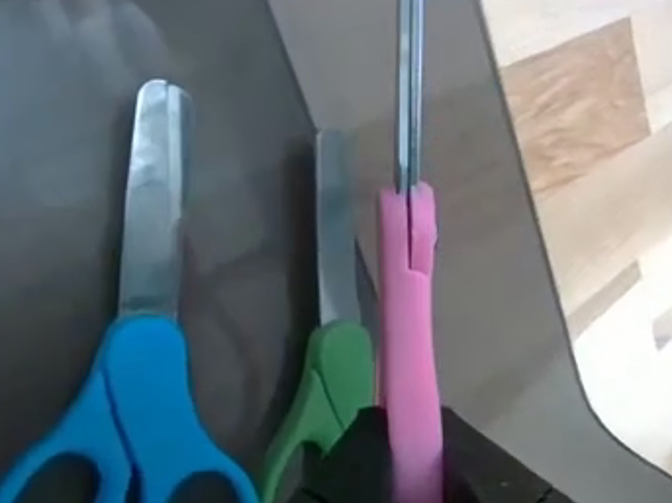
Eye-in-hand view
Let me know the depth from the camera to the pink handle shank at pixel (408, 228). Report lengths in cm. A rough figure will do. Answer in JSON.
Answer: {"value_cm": 10}
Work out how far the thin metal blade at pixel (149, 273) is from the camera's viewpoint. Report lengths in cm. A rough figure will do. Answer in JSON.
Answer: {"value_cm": 13}
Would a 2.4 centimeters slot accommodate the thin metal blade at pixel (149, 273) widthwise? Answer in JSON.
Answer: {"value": true}
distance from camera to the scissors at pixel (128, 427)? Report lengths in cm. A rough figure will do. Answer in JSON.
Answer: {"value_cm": 13}
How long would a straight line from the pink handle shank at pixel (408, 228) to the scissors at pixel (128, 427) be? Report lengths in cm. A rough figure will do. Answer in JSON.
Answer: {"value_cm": 7}
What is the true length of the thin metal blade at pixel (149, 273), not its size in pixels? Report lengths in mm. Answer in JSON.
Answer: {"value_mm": 50}
